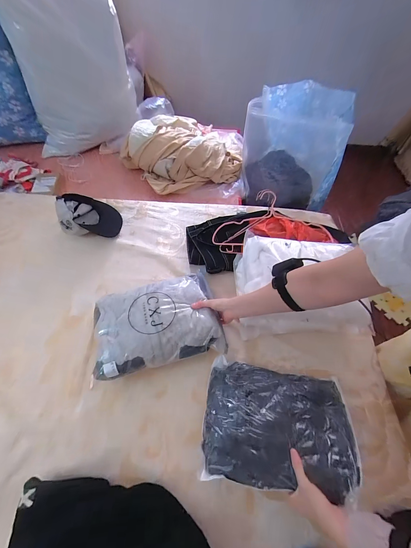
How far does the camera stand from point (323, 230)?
848 millimetres

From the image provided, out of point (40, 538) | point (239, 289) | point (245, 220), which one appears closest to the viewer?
point (40, 538)

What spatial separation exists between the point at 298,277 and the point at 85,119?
1.578m

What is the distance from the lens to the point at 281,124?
114.7cm

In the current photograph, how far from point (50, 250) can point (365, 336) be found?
1.138 metres

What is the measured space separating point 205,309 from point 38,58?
1425mm

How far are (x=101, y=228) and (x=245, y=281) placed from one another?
0.589m

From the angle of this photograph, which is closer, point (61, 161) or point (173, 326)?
point (173, 326)

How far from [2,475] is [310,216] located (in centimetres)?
125.5

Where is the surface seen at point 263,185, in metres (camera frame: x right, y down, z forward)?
(0.268, -0.414, 1.041)

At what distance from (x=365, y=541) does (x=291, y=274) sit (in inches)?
17.06

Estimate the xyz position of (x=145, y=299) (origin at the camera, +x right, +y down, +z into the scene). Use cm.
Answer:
(-17.6, 7.4, 65.7)

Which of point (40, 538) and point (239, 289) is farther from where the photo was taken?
point (239, 289)

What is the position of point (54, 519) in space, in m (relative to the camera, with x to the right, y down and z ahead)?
(-0.312, 0.508, 0.462)

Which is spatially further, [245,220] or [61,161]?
[61,161]

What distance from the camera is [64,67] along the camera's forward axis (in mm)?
1093

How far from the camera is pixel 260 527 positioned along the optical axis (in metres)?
0.494

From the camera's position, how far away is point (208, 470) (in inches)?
18.29

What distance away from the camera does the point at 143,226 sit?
934 mm

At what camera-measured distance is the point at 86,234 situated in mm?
850

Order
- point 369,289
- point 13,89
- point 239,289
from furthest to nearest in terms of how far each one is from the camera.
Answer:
1. point 13,89
2. point 239,289
3. point 369,289

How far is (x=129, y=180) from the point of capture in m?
1.291

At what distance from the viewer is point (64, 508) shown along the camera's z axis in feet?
1.566
